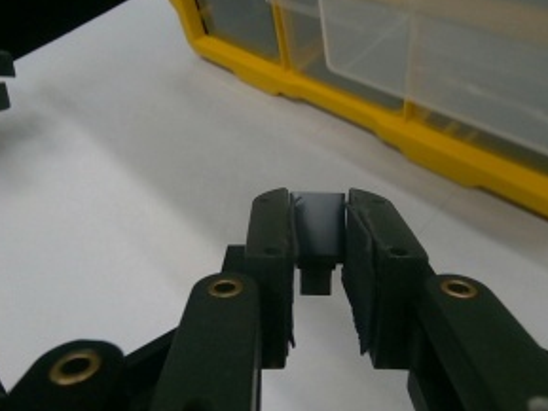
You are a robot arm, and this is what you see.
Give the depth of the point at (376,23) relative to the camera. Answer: The point at (376,23) sits about 246 mm away.
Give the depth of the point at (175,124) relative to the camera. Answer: The point at (175,124) sits about 382 mm away.
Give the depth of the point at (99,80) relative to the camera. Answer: The point at (99,80) sits about 451 mm away.
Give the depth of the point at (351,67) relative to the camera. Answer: The point at (351,67) sits about 286 mm away.
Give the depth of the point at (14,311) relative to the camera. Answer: The point at (14,311) sits about 281 mm away.
